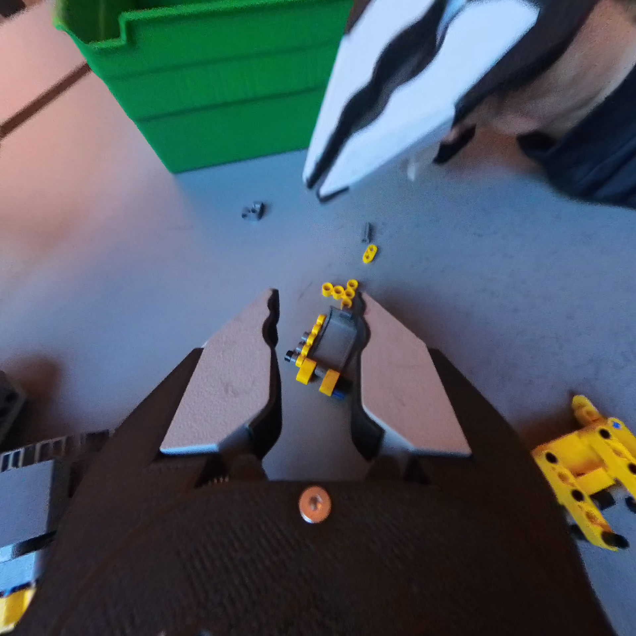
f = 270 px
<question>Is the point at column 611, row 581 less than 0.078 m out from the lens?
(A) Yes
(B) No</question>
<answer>B</answer>
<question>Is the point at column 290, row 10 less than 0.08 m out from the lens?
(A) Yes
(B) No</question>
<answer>B</answer>
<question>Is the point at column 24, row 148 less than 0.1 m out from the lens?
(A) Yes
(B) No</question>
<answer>B</answer>
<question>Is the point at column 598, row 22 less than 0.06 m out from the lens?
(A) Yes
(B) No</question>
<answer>B</answer>
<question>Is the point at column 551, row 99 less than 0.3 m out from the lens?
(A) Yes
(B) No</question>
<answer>A</answer>
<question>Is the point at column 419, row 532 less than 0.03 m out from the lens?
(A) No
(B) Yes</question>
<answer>A</answer>
